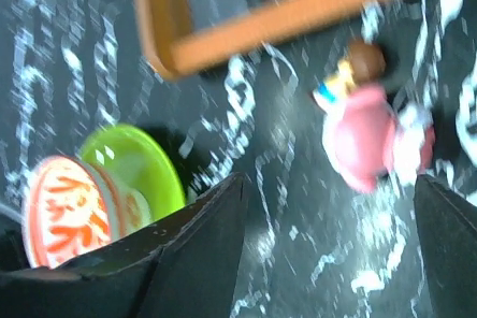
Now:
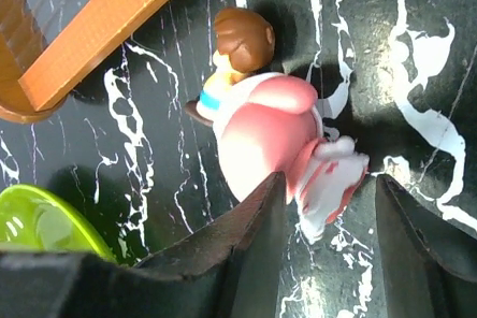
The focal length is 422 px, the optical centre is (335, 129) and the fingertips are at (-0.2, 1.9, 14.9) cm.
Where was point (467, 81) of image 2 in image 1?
out of view
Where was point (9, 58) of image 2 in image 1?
[168, 27]
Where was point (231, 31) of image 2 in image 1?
[360, 55]
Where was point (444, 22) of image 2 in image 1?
out of view
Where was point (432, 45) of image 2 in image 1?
out of view
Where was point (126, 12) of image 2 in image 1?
[286, 21]
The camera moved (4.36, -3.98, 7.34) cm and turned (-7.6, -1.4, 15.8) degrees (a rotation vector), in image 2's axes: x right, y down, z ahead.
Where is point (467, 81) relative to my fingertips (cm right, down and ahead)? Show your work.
Match in image 1: out of view, so can't triangulate
Estimated depth ≈ 14.0 cm
Right of the camera = (x - centre x) * depth / focal length = (467 - 335) * 14.0 / 422 = 4.4 cm
Down from the camera = (y - centre y) * depth / focal length = (81 - 129) * 14.0 / 422 = -1.6 cm
Offset = (right, down, depth) - fingertips = (4.4, -1.6, 14.0) - (-0.2, 1.9, 14.9) = (4.6, -3.5, -0.9) cm
Would closing now pinch that exact spot? no
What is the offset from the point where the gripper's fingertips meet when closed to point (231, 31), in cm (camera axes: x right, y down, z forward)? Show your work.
Match in image 1: (360, 55)
Lens distortion: small
Corrected for the turn = (360, 55) rotated by (7.6, 1.4, -15.8) degrees = (342, -10)
Parallax in x = 342 - 231 = 111 px
Pixels from centre = 342 - 335 = 7 px
Depth = (focal length * move right - pixels from centre * move ahead) / parallax = (422 * 4.36 - 7 * 7.34) / 111 = (1839.92 - 51.38) / 111 = 1788.54 / 111 = 16.1 cm
Right of the camera = (x - centre x) * depth / focal length = (231 - 335) * 16.1 / 422 = -4.0 cm
Down from the camera = (y - centre y) * depth / focal length = (31 - 129) * 16.1 / 422 = -3.7 cm
Offset = (right, down, depth) - fingertips = (-4.0, -3.7, 16.1) - (-0.2, 1.9, 14.9) = (-3.8, -5.6, 1.2) cm
Would closing now pinch that exact spot? no
